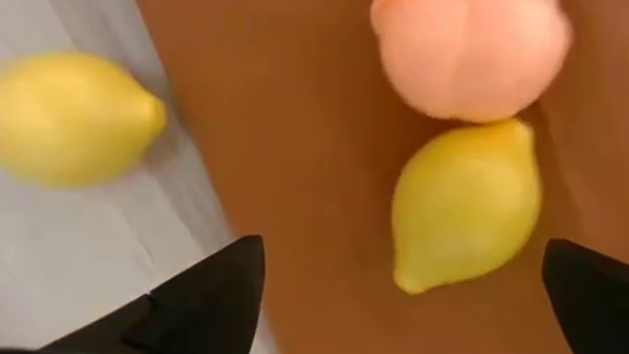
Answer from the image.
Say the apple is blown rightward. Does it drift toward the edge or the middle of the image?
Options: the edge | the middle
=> the edge
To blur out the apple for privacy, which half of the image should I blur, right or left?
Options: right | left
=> right
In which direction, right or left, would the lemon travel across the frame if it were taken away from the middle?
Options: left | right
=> right
